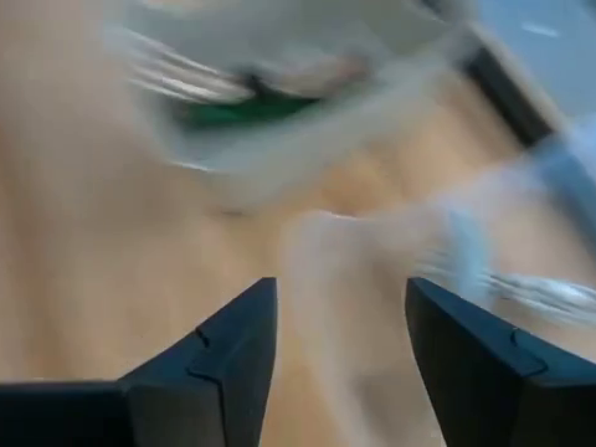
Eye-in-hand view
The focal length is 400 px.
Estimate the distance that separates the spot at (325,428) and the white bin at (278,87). About 8.7 inches.
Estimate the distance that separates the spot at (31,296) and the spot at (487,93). About 13.6 inches.
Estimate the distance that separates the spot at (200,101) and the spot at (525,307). About 10.1 inches.
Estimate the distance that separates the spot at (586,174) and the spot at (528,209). About 1.8 inches.
